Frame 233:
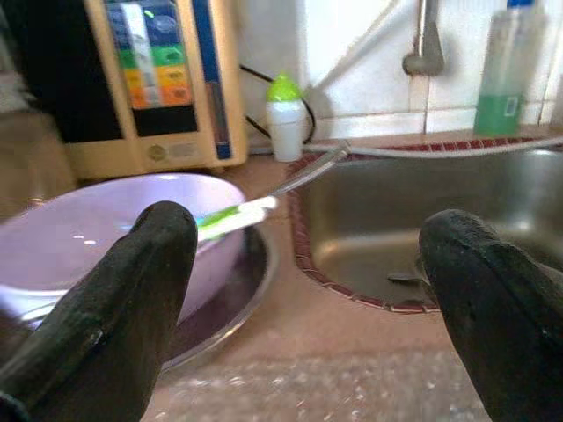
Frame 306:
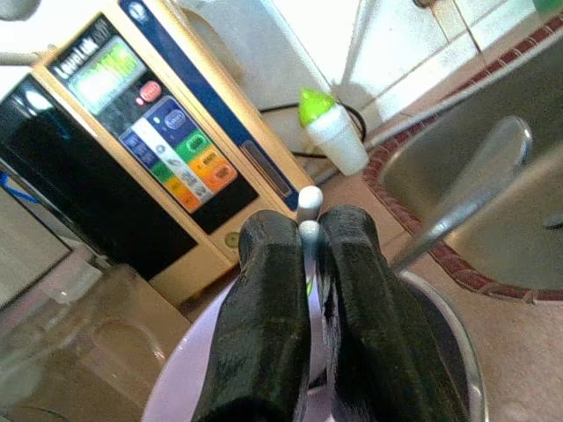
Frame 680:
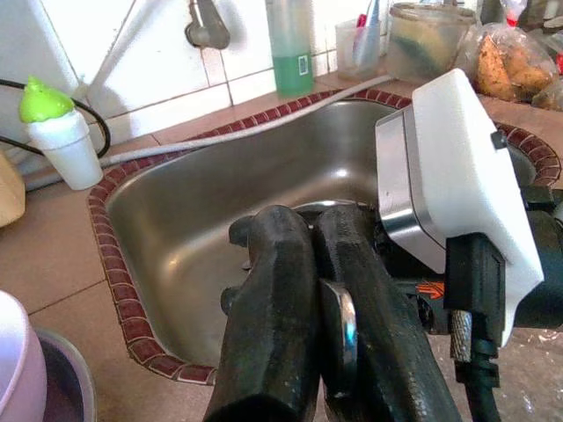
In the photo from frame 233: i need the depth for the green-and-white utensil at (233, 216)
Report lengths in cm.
18.4
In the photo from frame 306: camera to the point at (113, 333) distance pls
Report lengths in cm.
28.0
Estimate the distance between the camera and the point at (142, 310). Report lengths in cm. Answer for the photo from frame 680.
25.6
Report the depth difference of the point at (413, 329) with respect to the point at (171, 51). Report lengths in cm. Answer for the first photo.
-16.5
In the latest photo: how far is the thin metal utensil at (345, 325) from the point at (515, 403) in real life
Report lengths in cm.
16.6
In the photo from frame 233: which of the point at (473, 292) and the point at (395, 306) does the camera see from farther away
point at (395, 306)
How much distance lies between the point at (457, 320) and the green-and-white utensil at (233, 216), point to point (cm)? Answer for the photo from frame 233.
12.3
